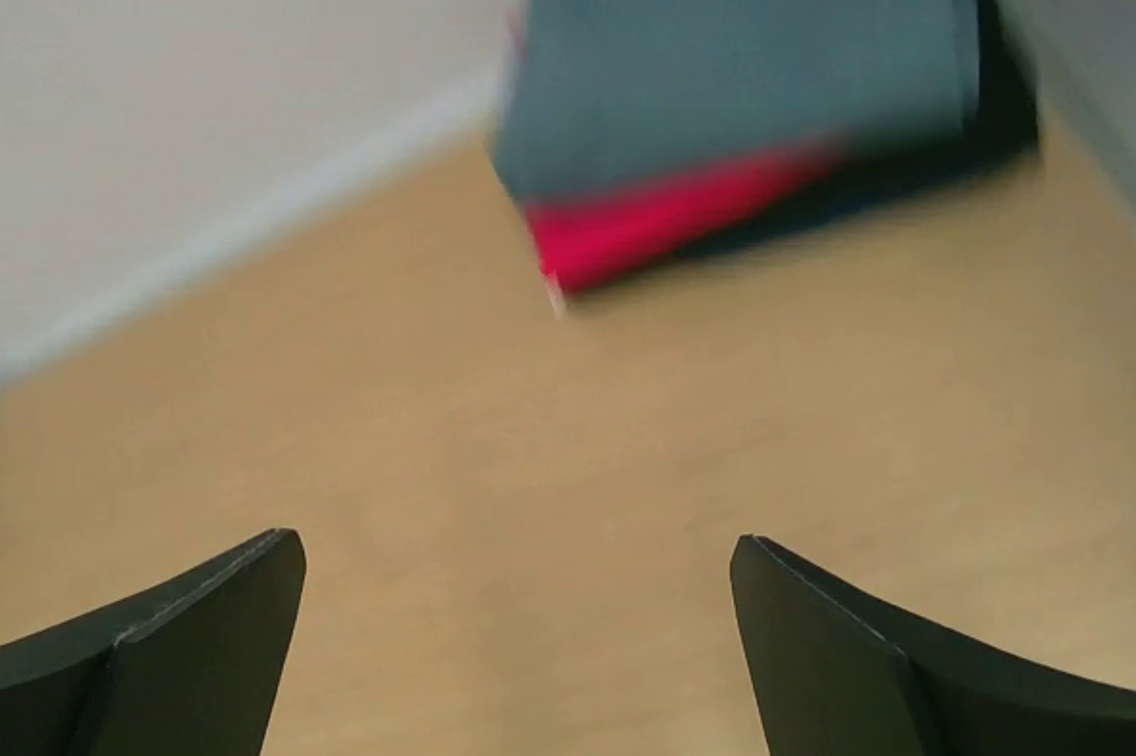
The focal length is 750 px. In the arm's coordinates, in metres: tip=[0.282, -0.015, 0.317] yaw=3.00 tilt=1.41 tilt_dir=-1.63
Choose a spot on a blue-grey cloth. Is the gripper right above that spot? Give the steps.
Blue-grey cloth: at (658, 104)
Where the gripper would land: (768, 753)
Error right in the picture ≈ 0.006 m (as if seen from straight overhead; perspective puts the point's pixel left of the landing spot)
Error up in the picture ≈ 0.371 m
Picture right, in the arm's axes = (cos(yaw), sin(yaw)) = (cos(3.00), sin(3.00)) = (-0.990, 0.141)
Picture up, in the arm's axes = (-sin(yaw), cos(yaw)) = (-0.141, -0.990)
Move = error right × picture right + error up × picture up = 0.006 × (-0.990, 0.141) + 0.371 × (-0.141, -0.990) = (-0.058, -0.366) m
Goal = tip + move = (0.282, -0.015) + (-0.058, -0.366) = (0.224, -0.381) m
Length of the move = √((-0.058)² + (-0.366)²) = 0.371 m
Lined up (within 0.02 m)? 0.371 ≥ 0.02, so no
